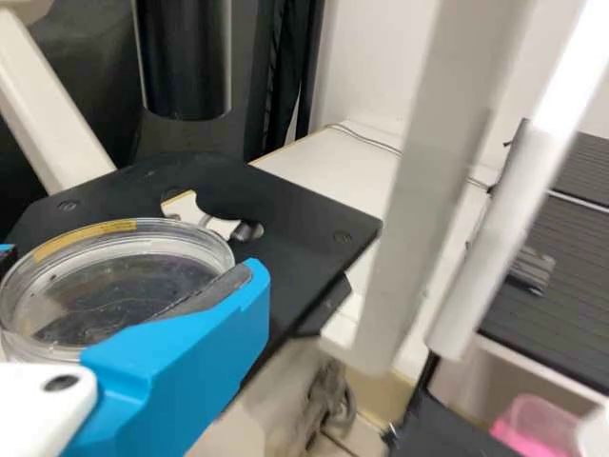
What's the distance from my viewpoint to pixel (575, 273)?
33.5 cm.
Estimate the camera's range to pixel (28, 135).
29.5 cm.
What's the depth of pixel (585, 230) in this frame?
39.4 cm.
